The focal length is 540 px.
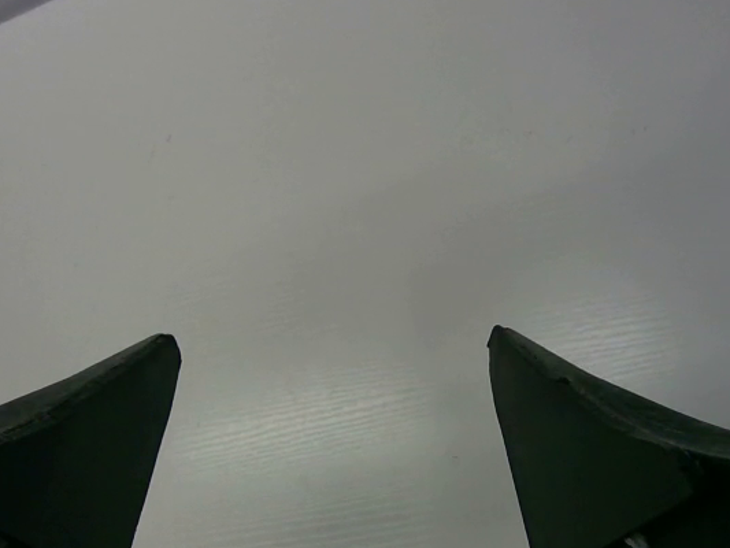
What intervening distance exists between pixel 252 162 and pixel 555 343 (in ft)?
0.775

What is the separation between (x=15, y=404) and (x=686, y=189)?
323mm

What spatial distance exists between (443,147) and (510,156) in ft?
0.139

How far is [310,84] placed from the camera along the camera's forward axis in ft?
1.278

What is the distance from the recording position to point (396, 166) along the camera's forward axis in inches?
13.92

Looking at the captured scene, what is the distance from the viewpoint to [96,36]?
46.9 cm

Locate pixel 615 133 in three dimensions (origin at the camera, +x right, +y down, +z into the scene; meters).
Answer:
(0.147, -0.082, 0.319)

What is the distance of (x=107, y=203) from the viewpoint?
41.5cm

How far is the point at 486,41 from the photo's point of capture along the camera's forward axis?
0.358 m

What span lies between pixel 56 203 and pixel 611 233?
0.410 meters

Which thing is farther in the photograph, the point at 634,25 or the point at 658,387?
the point at 634,25

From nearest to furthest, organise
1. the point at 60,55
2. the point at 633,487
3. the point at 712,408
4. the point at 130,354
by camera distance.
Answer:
the point at 633,487 → the point at 130,354 → the point at 712,408 → the point at 60,55

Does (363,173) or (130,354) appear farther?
(363,173)

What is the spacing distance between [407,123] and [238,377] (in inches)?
7.83

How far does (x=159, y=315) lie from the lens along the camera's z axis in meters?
0.375

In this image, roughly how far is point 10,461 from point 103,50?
480mm

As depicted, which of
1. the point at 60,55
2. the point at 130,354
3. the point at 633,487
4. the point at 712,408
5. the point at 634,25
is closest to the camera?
the point at 633,487

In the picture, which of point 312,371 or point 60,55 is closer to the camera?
point 312,371

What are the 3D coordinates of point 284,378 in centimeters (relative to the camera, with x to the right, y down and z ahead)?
(-5.1, 6.5, 33.8)

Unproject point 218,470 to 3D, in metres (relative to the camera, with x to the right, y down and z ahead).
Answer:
(-0.092, 0.123, 0.334)

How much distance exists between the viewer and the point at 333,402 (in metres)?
0.325

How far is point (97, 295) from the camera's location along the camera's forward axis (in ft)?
1.297

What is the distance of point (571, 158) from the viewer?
32.2cm
